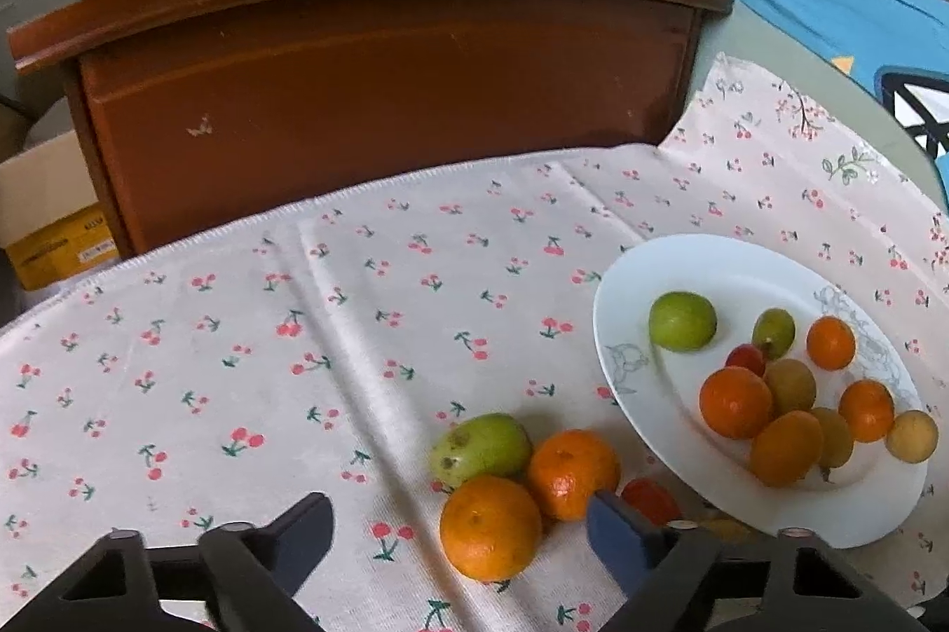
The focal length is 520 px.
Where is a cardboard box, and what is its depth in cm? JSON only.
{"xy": [35, 205], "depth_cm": 30.4}
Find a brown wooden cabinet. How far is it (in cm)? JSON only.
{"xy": [392, 99], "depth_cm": 28.7}
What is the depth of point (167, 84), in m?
0.216
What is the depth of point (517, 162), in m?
0.350
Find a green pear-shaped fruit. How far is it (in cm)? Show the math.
Position in the image: (479, 450)
Opposite edges: (428, 461), (531, 441)
Size in the image = sqrt((531 - 428)^2 + (461 - 441)^2) = 105 px
True size ≈ 3.7 cm
Distance from the camera = focal length * true size / size in the image = 520 * 3.7 / 105 = 18.3 cm
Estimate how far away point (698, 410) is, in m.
0.215
